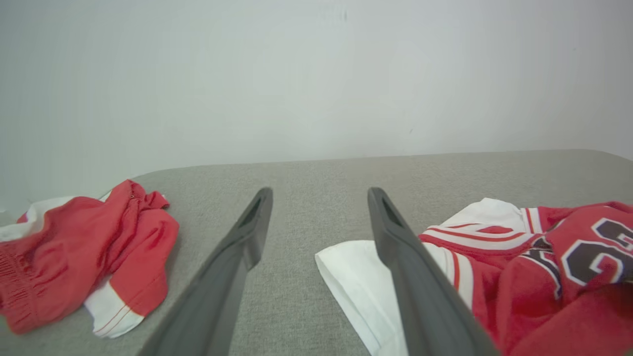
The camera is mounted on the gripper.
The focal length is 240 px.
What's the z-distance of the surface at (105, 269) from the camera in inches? approximately 8.3 inches
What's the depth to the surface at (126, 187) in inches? approximately 11.8 inches
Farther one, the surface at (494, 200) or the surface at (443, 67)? the surface at (443, 67)
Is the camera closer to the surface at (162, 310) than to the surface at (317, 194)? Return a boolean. true
